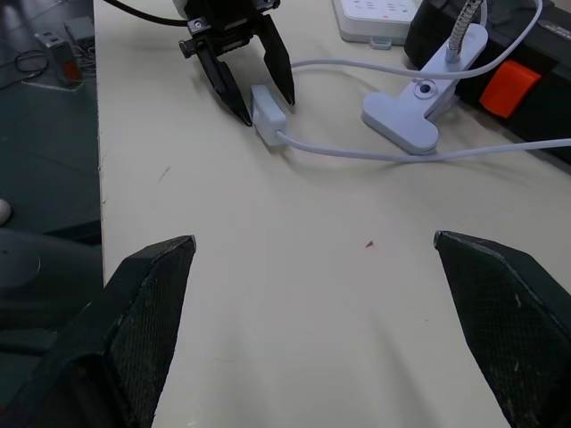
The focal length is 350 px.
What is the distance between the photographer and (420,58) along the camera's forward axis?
348 mm

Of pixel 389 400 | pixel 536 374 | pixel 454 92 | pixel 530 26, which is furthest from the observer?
pixel 454 92

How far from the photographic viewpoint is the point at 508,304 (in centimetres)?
7.0

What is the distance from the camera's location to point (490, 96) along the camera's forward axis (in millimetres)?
300

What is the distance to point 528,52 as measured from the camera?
0.895 feet

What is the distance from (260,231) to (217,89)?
12.9 cm

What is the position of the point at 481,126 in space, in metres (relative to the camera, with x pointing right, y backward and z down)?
(0.185, -0.322, -0.081)

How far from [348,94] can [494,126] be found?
0.139 meters

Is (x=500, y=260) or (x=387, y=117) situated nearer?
(x=500, y=260)

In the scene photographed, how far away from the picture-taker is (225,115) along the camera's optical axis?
0.973ft

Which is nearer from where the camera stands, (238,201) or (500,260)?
(500,260)

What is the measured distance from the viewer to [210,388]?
176 millimetres

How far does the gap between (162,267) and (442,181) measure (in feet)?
0.842

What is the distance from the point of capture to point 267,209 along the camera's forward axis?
0.246 meters

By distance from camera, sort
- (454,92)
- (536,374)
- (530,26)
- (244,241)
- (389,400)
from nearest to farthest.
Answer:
1. (536,374)
2. (389,400)
3. (244,241)
4. (530,26)
5. (454,92)

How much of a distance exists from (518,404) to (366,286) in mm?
152

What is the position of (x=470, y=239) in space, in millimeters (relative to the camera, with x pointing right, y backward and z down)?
(49, -90, 7)

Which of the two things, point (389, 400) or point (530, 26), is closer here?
point (389, 400)

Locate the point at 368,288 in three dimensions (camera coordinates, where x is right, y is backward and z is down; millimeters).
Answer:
(55, -218, 46)

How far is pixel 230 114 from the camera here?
0.977ft

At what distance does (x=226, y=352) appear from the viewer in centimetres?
18.7

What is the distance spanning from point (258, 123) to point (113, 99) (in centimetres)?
13.0
